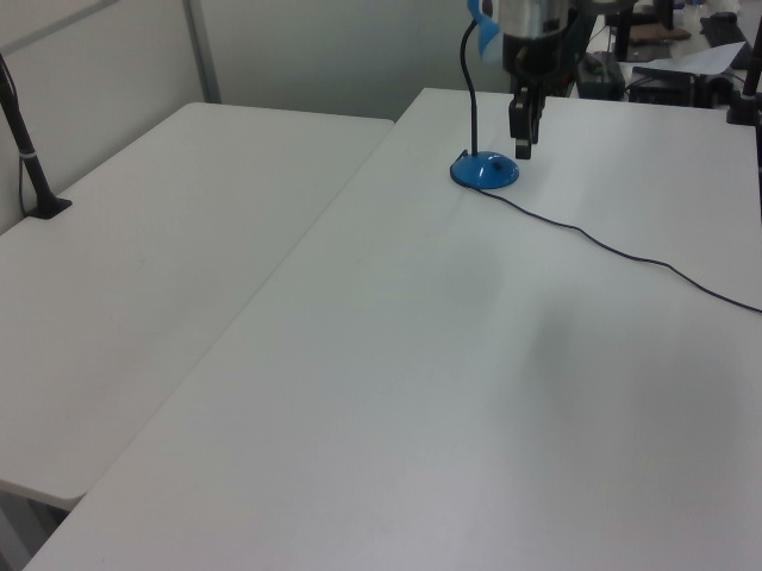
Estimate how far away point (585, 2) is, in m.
0.797
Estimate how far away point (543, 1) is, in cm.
88.3
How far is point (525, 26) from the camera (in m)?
0.904
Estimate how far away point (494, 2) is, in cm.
93.9
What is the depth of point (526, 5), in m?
0.887
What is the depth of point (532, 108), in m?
0.992
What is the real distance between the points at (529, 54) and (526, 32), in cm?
3.1
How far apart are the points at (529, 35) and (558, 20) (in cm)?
4.0
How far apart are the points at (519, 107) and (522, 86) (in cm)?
3.3
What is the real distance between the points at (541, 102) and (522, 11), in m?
0.159
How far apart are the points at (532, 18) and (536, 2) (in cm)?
1.9
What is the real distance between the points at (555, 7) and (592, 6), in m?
0.102
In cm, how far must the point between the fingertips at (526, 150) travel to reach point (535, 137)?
2.5
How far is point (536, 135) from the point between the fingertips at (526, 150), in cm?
2.8
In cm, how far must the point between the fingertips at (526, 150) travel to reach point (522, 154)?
3.5
